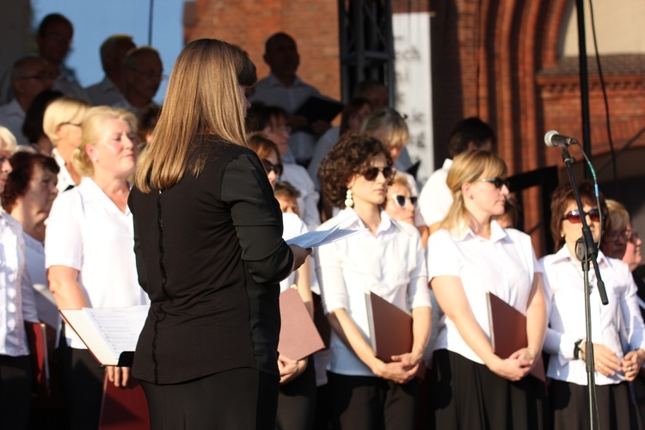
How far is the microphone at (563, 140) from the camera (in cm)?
764.4
